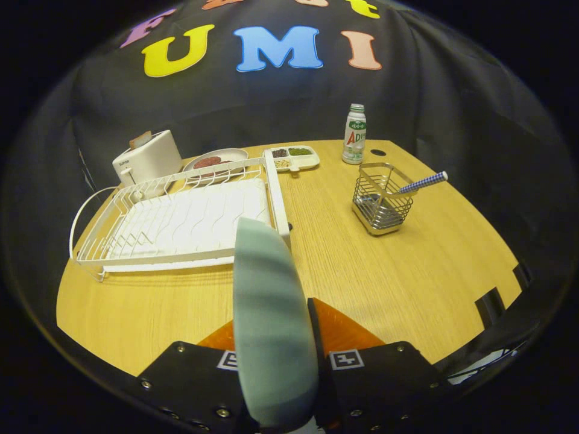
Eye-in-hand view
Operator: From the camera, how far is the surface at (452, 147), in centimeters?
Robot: That's 60.4 centimeters.
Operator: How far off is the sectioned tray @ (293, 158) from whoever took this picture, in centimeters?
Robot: 51.2 centimeters.
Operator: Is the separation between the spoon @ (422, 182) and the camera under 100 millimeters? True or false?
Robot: False
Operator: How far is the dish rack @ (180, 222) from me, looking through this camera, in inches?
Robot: Approximately 13.3 inches.
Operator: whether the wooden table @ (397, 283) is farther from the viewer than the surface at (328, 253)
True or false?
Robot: False
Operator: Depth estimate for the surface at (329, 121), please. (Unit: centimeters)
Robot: Somewhere near 74.7 centimeters.
